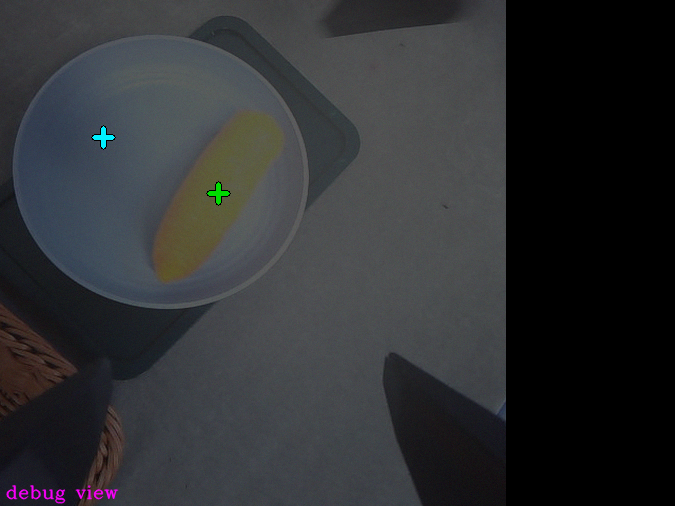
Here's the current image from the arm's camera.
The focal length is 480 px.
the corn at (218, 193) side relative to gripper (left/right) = left
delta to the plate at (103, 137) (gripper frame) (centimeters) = 11.0 to the left, 2.7 up and 26.3 forward
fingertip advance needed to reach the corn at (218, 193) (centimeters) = 20.5
